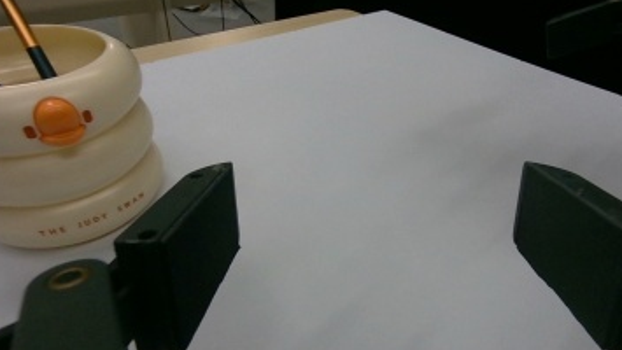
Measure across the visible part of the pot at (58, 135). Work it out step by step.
Physical size ≈ 12.8 cm
Edge pixels: (69, 25), (69, 244)
Apparent size = 244 − 25 = 219 px
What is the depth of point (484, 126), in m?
0.376
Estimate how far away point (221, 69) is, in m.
0.418
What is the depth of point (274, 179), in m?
0.282
